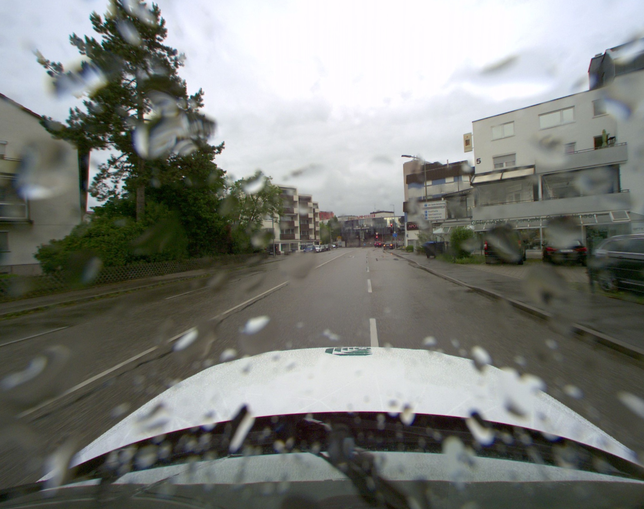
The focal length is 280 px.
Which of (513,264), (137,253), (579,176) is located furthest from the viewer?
(579,176)

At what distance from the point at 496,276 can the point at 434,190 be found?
46.2 meters

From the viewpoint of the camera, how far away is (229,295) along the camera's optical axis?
9.13 meters

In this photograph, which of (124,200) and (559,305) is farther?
(124,200)

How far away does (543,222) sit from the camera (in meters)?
21.1

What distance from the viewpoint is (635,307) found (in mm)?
4878

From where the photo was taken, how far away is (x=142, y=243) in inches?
633

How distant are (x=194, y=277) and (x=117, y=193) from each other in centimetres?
803

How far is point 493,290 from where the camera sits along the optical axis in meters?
7.35

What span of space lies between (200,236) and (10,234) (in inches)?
411

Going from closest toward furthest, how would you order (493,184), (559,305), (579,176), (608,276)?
(559,305) < (608,276) < (579,176) < (493,184)

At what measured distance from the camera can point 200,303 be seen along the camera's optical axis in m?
8.30

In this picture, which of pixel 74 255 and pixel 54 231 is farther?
pixel 54 231

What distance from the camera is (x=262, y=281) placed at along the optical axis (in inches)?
494

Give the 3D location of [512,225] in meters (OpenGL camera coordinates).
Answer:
(16.25, 2.42, -22.63)

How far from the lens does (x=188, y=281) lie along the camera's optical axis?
16.1 metres

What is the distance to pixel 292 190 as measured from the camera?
203 feet

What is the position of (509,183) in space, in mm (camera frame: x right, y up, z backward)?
(17987, 6714, -25241)

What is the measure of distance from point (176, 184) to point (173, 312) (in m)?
15.3

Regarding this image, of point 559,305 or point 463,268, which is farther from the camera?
point 463,268

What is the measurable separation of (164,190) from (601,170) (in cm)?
3367

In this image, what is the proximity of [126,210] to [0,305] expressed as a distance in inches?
437

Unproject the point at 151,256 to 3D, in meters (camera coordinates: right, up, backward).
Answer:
(-9.51, -0.07, -16.73)
